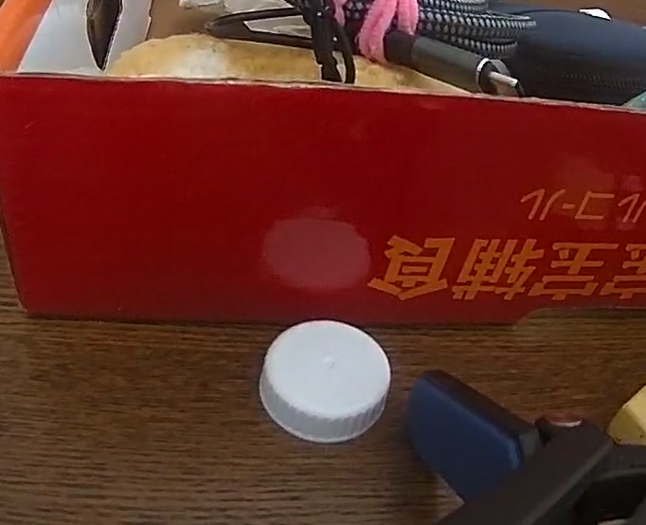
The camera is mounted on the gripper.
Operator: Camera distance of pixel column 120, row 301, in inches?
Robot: 6.6 in
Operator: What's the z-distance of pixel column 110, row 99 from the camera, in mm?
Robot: 126 mm
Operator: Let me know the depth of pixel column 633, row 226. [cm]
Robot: 16.6 cm
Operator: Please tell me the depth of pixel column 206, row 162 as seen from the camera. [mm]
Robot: 139 mm
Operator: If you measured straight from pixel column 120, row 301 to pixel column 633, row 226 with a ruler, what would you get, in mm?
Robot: 129 mm
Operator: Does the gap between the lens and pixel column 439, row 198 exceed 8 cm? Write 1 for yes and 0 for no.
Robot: 1
